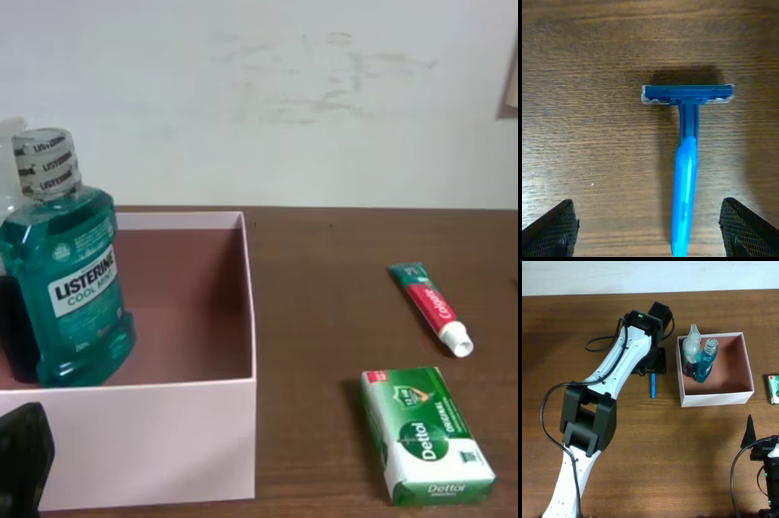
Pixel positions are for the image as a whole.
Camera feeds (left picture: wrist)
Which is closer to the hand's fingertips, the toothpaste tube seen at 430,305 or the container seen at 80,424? the container
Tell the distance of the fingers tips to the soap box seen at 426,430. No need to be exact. ~8 inches
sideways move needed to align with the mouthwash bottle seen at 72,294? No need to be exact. 5 inches left
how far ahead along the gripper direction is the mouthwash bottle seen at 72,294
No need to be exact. ~7 inches
